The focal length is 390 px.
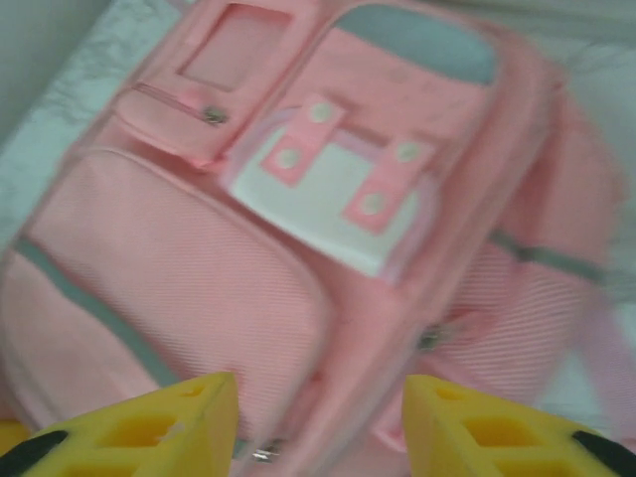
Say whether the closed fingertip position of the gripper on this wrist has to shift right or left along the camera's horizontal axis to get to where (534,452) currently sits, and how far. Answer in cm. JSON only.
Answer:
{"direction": "right", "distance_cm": 3.2}

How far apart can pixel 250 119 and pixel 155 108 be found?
72mm

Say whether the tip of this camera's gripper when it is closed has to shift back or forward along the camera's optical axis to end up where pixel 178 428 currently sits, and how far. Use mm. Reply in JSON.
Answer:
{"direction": "back", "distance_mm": 27}

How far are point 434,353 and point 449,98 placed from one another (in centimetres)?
13.7

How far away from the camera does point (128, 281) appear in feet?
0.749

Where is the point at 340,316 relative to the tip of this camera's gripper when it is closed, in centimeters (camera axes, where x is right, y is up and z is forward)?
(1.1, -0.2, 10.1)

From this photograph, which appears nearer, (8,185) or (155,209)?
(155,209)

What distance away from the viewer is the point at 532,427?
2.60 inches

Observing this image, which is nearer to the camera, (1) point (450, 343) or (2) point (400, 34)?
(1) point (450, 343)

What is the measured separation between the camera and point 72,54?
23.57 inches

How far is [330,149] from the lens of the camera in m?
0.218

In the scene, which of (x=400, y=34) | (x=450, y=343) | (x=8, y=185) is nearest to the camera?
(x=450, y=343)

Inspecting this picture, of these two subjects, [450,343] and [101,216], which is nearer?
[450,343]

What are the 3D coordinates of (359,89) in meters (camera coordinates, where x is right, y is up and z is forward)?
(0.024, 0.090, 0.232)

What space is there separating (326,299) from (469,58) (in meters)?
0.161

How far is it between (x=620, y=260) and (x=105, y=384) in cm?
30.9

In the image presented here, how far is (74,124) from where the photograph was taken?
524 mm

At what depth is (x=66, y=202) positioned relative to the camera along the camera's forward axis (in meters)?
0.262

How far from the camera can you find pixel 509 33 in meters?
0.235

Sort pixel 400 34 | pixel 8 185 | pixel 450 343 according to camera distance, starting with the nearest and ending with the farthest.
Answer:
pixel 450 343
pixel 400 34
pixel 8 185

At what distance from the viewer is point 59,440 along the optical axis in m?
0.062

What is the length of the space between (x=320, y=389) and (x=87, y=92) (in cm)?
55.2

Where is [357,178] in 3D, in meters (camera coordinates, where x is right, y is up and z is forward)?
(0.020, 0.033, 0.205)

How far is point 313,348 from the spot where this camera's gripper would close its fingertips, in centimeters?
8.9

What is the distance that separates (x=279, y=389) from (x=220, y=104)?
0.619ft

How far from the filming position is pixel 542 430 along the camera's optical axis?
0.212 feet

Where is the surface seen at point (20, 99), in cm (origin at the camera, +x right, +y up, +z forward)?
(-46.2, 22.0, 60.3)
